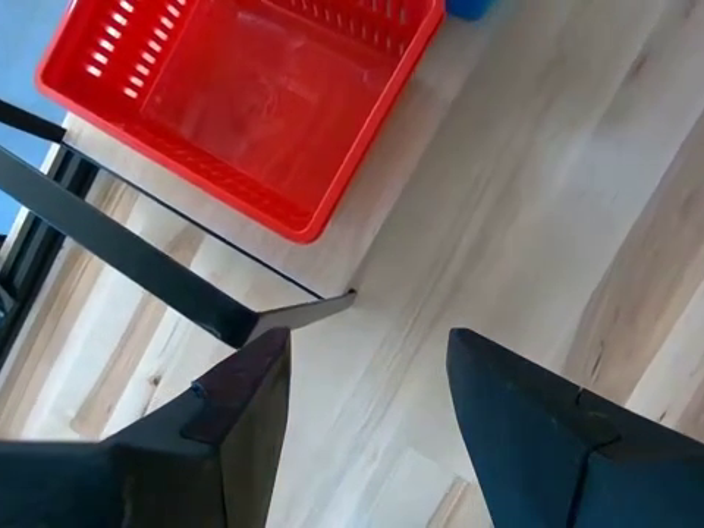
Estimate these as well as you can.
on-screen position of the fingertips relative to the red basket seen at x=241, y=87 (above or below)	below
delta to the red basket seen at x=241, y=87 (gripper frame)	left 63 mm, up 61 mm, forward 186 mm
